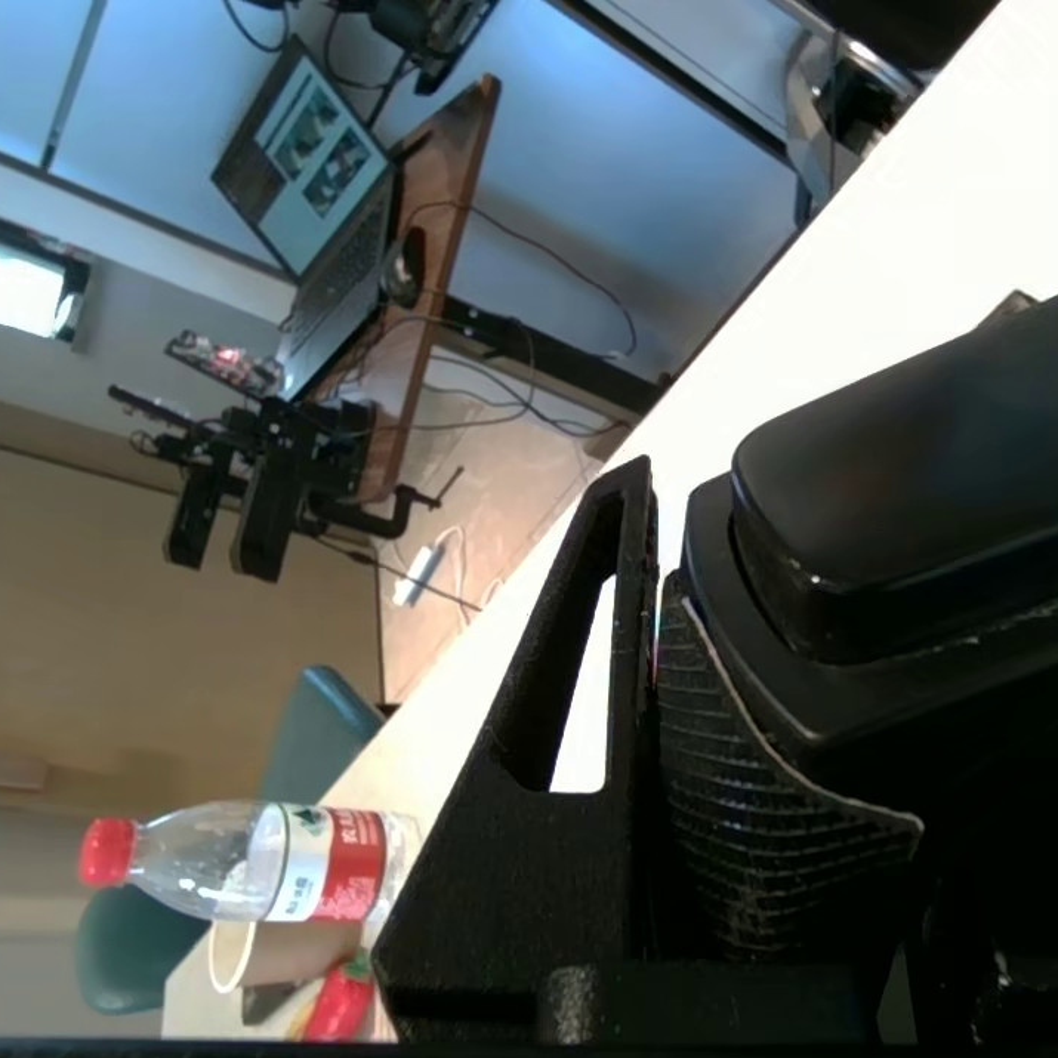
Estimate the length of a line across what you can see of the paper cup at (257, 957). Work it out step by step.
Real size ≈ 9.4 cm
Opposite edges: (207, 957), (346, 957)
Size in the image = 346 - 207 = 139 px
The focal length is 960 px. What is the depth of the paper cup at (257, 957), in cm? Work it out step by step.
Distance = focal length × real size / size in the image = 960 × 9.4 / 139 = 64.9 cm
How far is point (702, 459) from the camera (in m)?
0.526
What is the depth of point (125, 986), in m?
1.259
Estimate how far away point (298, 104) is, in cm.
125.6
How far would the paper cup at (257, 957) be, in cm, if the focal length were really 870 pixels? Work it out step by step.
Distance = focal length × real size / size in the image = 870 × 9.4 / 139 = 58.8 cm
